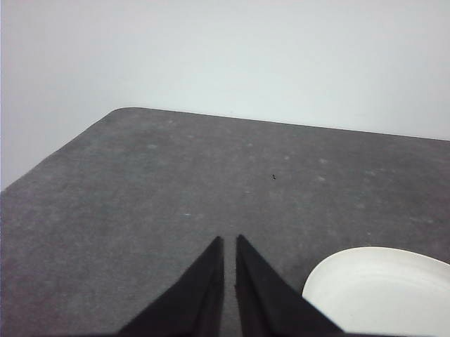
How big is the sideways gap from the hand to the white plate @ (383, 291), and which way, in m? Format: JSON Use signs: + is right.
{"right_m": 0.146}

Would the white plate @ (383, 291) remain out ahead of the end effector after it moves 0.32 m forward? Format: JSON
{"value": false}

